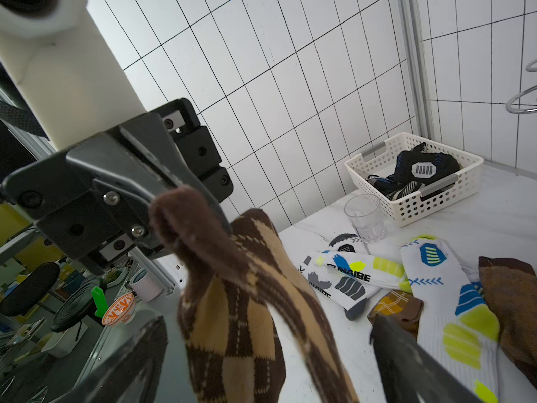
How big is the gap between the gripper tips and the ribbed white sock at 458,323? No need to be exact. Reply in plain English.
Answer: The gap from the gripper tips to the ribbed white sock at 458,323 is around 0.40 m.
Along the approach direction, how far is the brown argyle sock at 508,277 past the fingertips? No need to be exact. Reply in plain English.
Answer: The gripper's remaining advance to be level with the brown argyle sock at 508,277 is 0.20 m.
Does reaching the brown argyle sock at 508,277 mean moving the hand left or right? Reply in plain English.
Answer: With the gripper as reference, the brown argyle sock at 508,277 sits to the right.
